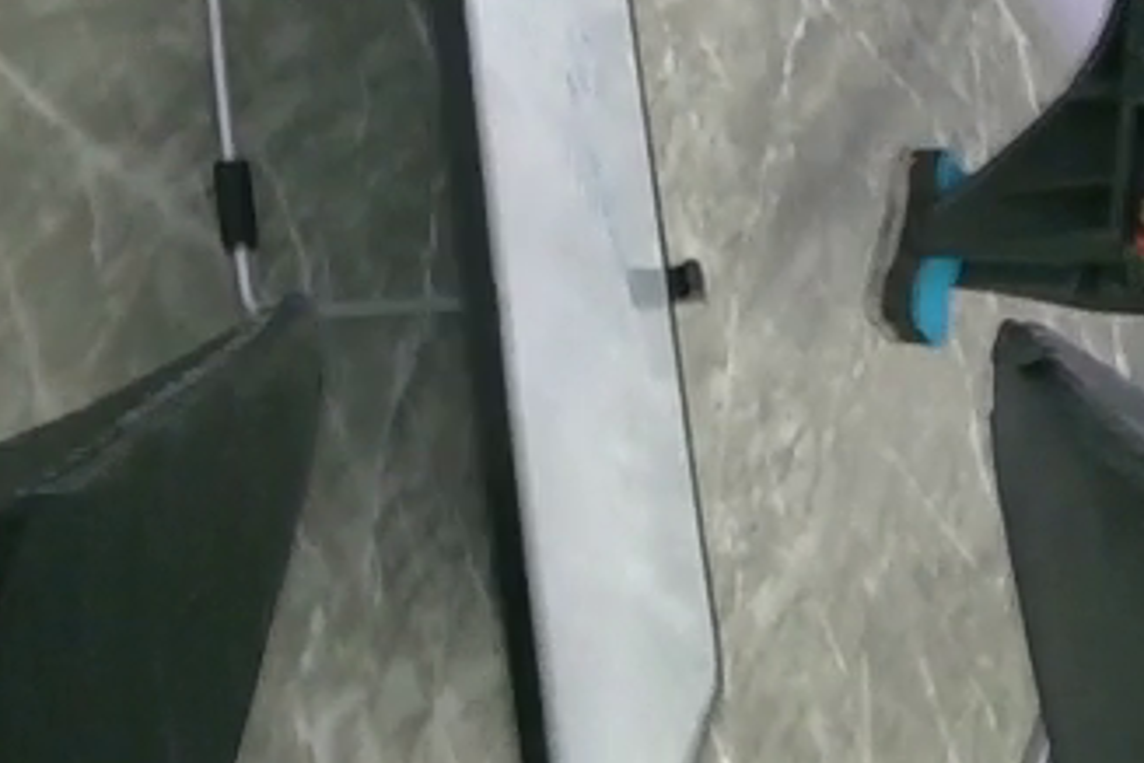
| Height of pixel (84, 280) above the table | 0.0 centimeters. |
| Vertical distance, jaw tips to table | 26.3 centimeters. |
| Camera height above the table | 36.9 centimeters. |
